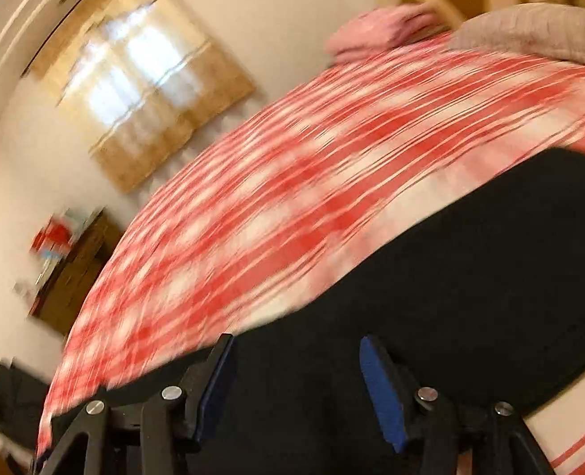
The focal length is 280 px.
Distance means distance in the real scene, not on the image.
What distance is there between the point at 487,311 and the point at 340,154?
1.019ft

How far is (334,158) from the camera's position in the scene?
36.9 centimetres

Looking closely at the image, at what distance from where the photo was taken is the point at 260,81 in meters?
1.890

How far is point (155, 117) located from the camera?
6.082ft

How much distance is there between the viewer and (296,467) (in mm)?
106

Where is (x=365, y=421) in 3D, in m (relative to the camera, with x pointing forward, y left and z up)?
(0.105, -0.035, -0.087)

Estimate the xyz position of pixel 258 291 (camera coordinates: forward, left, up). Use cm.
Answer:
(25.0, 3.2, -5.0)

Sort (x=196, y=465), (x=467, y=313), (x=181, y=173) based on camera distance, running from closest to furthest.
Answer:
(x=467, y=313), (x=196, y=465), (x=181, y=173)

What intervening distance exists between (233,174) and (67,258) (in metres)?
1.846

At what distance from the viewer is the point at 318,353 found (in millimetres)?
149

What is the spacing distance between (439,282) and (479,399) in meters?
0.064

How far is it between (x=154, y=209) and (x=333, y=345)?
1.064 meters

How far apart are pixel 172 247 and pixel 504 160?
53.4 cm

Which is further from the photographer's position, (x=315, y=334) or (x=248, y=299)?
(x=248, y=299)

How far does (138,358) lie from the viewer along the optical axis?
302mm

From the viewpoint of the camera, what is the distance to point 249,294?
0.256 m

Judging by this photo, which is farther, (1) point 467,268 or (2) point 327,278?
(2) point 327,278

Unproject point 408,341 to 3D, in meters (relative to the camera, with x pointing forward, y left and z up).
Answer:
(0.117, -0.056, -0.049)

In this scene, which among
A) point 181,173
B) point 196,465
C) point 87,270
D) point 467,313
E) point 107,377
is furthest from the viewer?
point 87,270

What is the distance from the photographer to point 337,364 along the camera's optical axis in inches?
5.35

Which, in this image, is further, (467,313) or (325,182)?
(325,182)

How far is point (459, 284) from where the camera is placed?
0.117 m

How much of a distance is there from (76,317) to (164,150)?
1.473 meters
